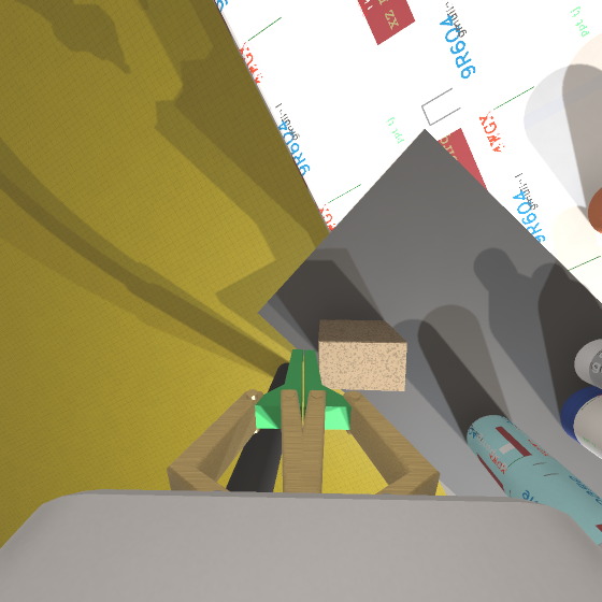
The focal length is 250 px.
To center the can located at (533, 472) on the tool axis, the gripper moves 18.8 centimeters to the right and 12.2 centimeters down.
The box located at (361, 356) sits 7.8 centimeters from the gripper's fingertips.
Projected onto the approach axis, the distance from the fingertips to the can located at (533, 472) comes to 3.0 centimeters.
The horizontal and vertical correction to target the surface at (466, 466) is 18.8 centimeters to the right and 19.6 centimeters down.
From the fingertips, the nearer of the surface at (429, 359) and the surface at (583, 97) is the surface at (429, 359).
